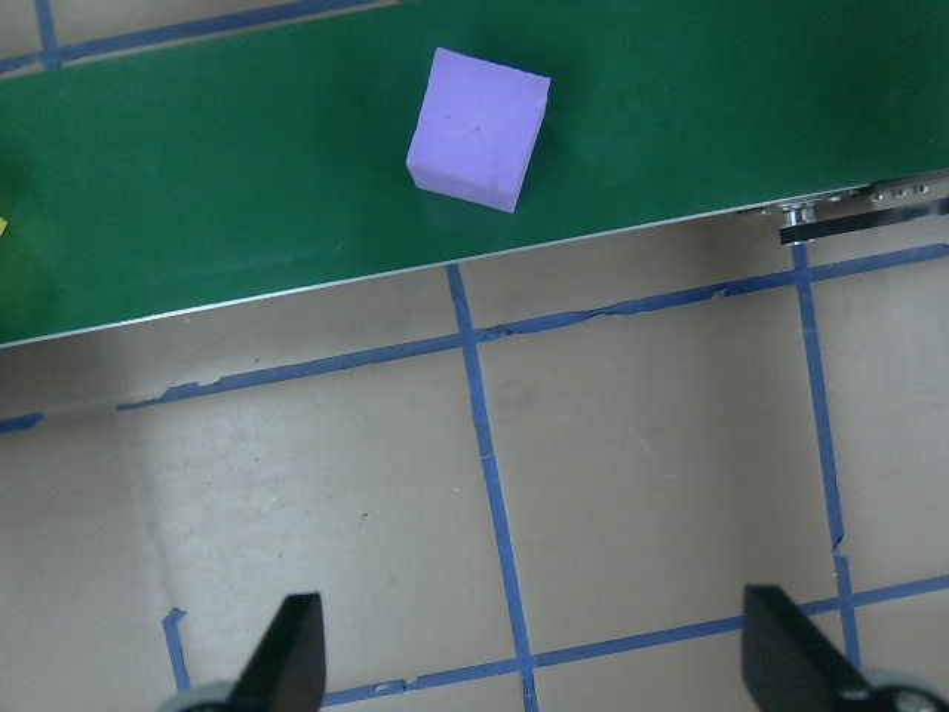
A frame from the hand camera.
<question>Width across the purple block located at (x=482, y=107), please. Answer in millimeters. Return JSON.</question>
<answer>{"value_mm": 60}</answer>
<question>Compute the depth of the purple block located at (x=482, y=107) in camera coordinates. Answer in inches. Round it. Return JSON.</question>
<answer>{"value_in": 14}</answer>
